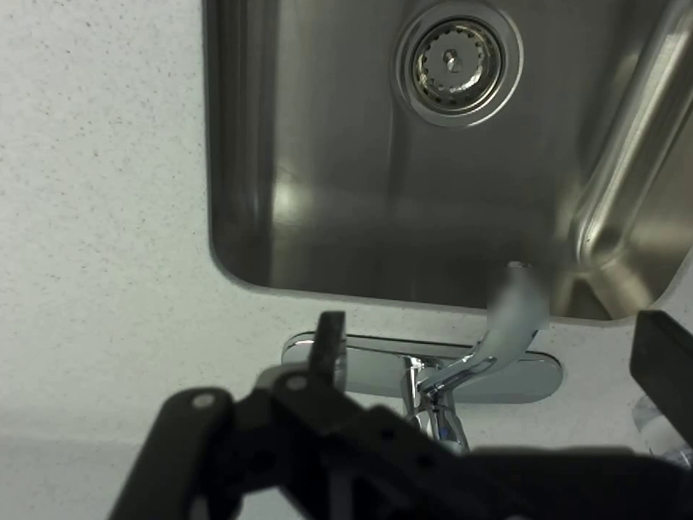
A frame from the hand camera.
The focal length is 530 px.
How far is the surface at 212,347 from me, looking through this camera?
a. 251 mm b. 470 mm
b. 470 mm
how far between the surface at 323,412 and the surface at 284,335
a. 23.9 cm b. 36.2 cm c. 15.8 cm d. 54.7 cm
b. 36.2 cm
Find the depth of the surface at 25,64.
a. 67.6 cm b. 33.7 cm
b. 33.7 cm
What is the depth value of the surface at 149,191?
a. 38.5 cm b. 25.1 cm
a. 38.5 cm
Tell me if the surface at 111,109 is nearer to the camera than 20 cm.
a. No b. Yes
a. No
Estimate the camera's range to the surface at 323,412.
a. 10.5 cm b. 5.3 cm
a. 10.5 cm
